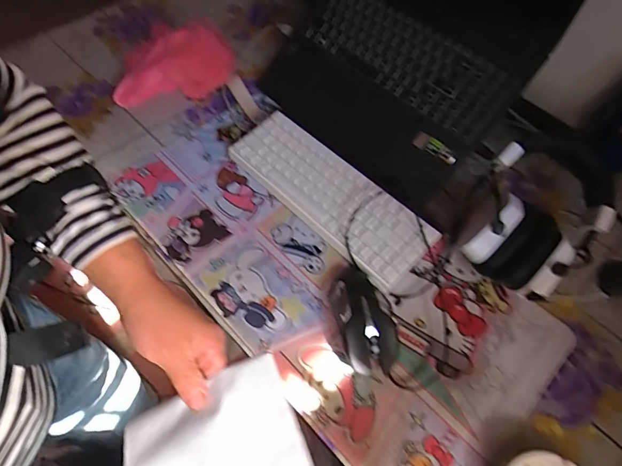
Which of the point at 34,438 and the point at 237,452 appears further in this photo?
the point at 34,438

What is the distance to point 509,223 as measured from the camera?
17.19 inches

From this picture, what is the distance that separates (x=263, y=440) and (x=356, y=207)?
0.30 meters

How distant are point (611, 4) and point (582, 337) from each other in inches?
14.70

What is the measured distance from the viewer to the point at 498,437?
40.4 centimetres

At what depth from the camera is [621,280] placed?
0.30 meters

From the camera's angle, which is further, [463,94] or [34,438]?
[463,94]

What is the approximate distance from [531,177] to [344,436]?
0.44m

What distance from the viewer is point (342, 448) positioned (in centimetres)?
39.9

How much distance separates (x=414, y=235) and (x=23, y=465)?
0.44m

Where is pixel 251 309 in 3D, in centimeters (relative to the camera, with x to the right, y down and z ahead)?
(-7.1, 9.2, 46.8)

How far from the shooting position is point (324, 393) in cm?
42.2

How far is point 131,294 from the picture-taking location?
0.31m

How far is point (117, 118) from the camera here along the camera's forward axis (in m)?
0.60

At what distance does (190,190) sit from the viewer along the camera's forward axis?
1.806 feet

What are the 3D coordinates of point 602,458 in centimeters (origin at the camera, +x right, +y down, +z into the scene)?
(29.9, 23.2, 40.0)

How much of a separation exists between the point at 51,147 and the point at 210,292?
232 mm

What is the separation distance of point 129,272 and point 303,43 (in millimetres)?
469

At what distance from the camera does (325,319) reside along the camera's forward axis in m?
0.46

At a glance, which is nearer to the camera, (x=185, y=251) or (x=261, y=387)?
(x=261, y=387)

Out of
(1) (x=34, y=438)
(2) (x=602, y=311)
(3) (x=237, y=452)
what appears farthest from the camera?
(2) (x=602, y=311)

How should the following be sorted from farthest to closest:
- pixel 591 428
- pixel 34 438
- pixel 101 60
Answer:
pixel 101 60, pixel 591 428, pixel 34 438

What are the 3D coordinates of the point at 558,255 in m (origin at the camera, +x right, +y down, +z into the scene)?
(0.266, 0.024, 0.418)
